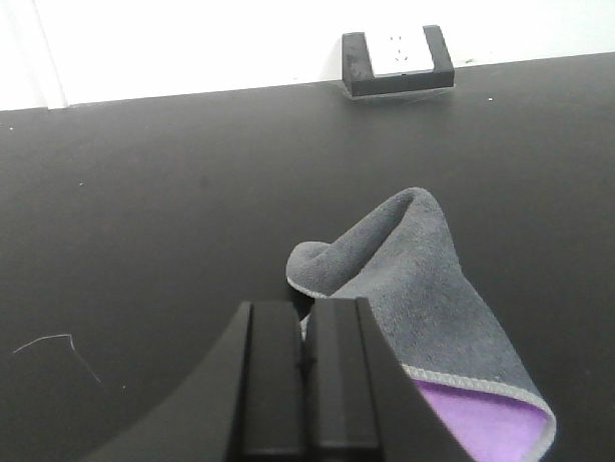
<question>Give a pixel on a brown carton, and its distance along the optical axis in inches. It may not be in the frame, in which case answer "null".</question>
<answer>null</answer>
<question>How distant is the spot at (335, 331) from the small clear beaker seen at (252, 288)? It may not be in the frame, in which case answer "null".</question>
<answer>null</answer>
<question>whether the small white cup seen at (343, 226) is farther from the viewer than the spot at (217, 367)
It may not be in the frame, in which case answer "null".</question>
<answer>null</answer>
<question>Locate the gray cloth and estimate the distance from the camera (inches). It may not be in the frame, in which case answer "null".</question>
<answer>(424, 284), 10.8 inches</answer>
